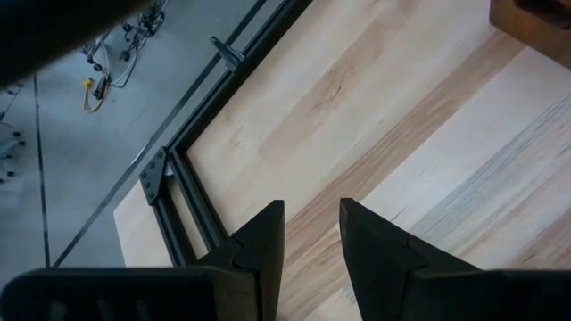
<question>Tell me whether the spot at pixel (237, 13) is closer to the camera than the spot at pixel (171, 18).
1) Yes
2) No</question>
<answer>1</answer>
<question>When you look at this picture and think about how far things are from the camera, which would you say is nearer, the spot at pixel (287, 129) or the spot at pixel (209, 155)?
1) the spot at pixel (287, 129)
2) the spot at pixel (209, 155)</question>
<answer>1</answer>
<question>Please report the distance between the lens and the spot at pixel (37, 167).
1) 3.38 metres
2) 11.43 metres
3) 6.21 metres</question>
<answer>1</answer>
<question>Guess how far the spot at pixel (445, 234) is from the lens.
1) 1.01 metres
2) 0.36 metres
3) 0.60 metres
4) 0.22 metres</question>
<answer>4</answer>
